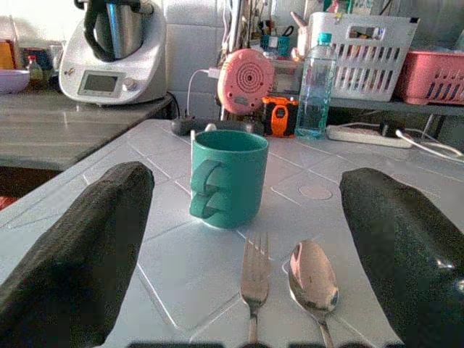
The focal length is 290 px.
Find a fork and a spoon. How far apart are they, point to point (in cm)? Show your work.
Fork: pixel (257, 266), depth ≈ 26.1 cm
Spoon: pixel (312, 275), depth ≈ 24.3 cm
Difference in the image plane ≈ 4.4 cm
Depth difference = 26.1 - 24.3 = 1.8 cm
Distance = sqrt(difference in the image plane^2 + depth difference^2) = sqrt(4.4^2 + 1.8^2) = 4.8 cm
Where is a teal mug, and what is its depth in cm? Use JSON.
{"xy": [229, 159], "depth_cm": 27.0}
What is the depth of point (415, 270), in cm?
6.4
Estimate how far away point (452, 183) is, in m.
0.48
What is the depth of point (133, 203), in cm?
8.0
